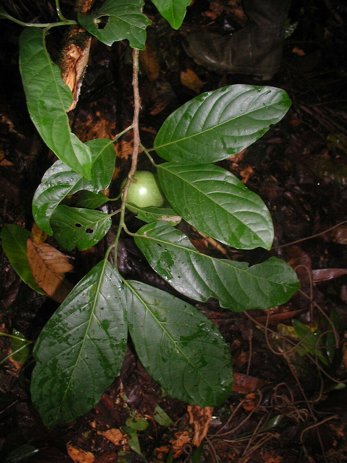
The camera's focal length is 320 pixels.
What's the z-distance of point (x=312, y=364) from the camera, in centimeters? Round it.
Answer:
Looking through the camera, point (x=312, y=364) is about 53 cm away.
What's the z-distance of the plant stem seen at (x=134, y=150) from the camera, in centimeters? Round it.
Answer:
Looking through the camera, the plant stem seen at (x=134, y=150) is about 33 cm away.
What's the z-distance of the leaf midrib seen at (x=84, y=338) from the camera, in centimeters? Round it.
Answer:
Looking through the camera, the leaf midrib seen at (x=84, y=338) is about 30 cm away.
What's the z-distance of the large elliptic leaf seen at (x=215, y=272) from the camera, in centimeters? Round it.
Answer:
Looking through the camera, the large elliptic leaf seen at (x=215, y=272) is about 31 cm away.
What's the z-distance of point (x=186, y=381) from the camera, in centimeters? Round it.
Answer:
Looking through the camera, point (x=186, y=381) is about 30 cm away.
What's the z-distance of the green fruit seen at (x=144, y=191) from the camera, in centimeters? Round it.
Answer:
Looking through the camera, the green fruit seen at (x=144, y=191) is about 36 cm away.
